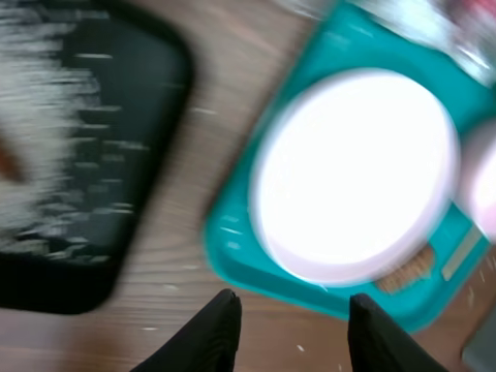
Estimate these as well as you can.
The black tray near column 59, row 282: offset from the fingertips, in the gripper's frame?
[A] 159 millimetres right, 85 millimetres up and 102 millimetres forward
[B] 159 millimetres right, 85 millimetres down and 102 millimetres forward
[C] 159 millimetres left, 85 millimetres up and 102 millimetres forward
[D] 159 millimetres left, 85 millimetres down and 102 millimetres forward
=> [D] 159 millimetres left, 85 millimetres down and 102 millimetres forward
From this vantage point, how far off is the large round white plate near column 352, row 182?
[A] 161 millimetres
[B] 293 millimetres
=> [B] 293 millimetres
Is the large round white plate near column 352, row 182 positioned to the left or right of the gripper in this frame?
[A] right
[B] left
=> [A] right
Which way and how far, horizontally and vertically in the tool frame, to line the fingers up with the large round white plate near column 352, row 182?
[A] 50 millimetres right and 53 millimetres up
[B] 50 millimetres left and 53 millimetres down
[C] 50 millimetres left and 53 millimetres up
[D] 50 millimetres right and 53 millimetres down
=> [D] 50 millimetres right and 53 millimetres down
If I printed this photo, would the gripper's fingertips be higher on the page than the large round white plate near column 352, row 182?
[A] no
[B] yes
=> [A] no
